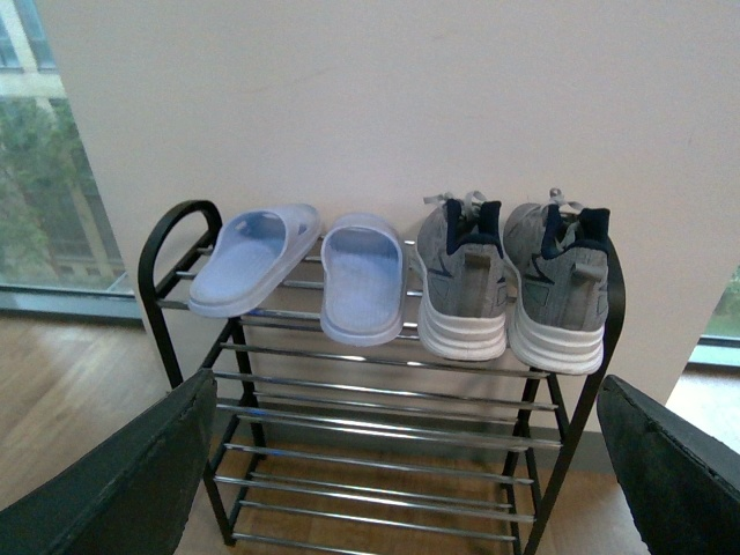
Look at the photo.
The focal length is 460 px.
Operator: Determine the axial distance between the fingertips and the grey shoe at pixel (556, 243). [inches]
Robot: Approx. 11.3 inches.
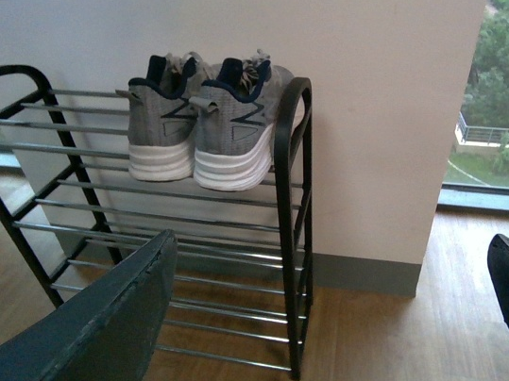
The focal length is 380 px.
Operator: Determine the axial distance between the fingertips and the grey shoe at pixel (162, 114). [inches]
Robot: Approx. 12.0 inches.
